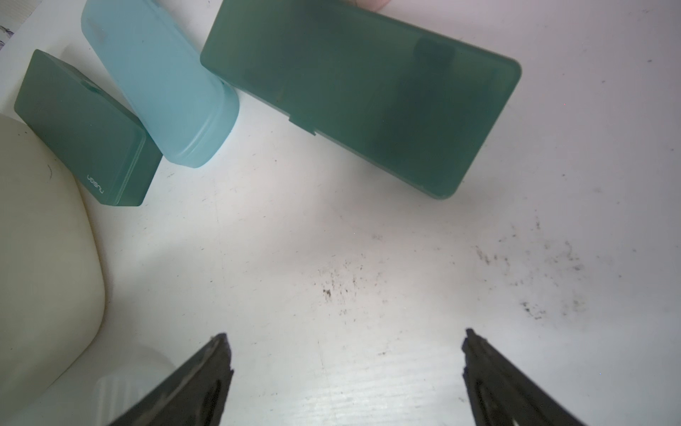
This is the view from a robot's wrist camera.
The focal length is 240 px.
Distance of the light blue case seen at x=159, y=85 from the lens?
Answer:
It's about 19.6 cm away.
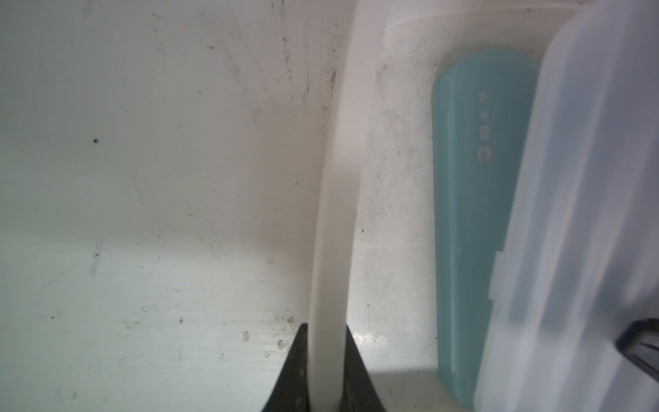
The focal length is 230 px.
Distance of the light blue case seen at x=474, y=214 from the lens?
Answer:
It's about 13.9 cm away.
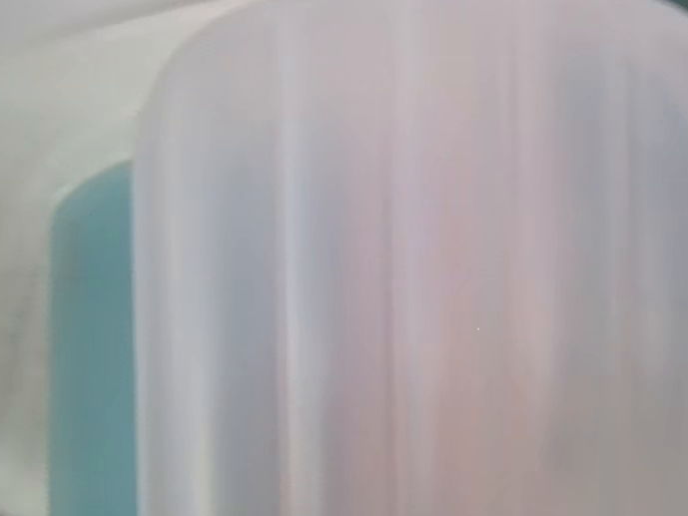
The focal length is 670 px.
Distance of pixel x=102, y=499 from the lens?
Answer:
It's about 35.4 cm away.
